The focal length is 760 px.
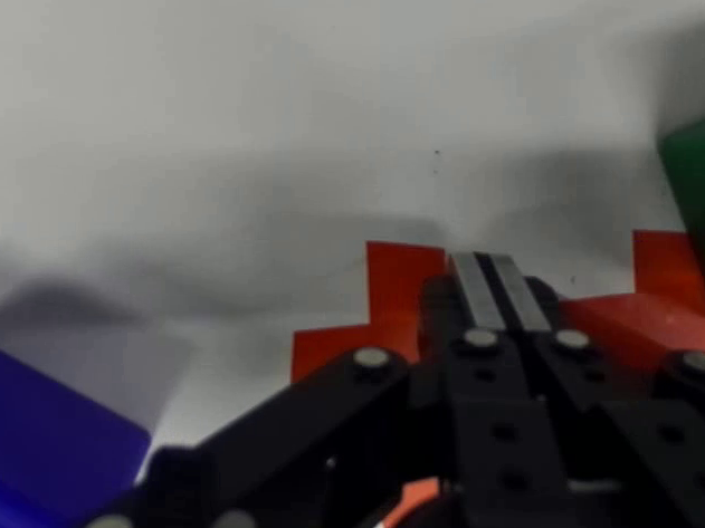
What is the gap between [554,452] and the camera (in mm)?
92

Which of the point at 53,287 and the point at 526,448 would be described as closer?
the point at 526,448

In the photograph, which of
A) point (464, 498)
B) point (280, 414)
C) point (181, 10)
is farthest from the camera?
point (181, 10)

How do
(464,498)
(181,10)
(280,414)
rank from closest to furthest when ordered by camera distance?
(464,498)
(280,414)
(181,10)

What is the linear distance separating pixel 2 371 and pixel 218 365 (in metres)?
0.046

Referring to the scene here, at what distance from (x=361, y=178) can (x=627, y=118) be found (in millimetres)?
64

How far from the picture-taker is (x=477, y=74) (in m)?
0.173

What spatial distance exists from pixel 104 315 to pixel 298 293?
4.4 cm

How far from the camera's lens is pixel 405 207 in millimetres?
176

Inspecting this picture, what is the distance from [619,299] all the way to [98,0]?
0.138 metres

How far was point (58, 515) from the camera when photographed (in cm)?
12.8

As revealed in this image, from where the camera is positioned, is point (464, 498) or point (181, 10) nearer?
point (464, 498)

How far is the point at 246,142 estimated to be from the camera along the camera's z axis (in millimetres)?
170

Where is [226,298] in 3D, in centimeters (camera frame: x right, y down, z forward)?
(-2.9, 0.8, 17.4)

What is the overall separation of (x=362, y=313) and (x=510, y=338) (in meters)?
0.057

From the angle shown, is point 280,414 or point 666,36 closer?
point 280,414

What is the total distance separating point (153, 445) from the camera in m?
0.177

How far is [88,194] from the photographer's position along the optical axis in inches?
6.61

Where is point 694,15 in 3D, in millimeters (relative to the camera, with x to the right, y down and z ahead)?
(80, -58, 177)

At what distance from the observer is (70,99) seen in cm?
16.5

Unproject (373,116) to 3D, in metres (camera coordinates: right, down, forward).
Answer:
(0.005, -0.034, 0.172)

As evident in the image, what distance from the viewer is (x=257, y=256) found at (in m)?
0.174

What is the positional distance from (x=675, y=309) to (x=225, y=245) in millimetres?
108
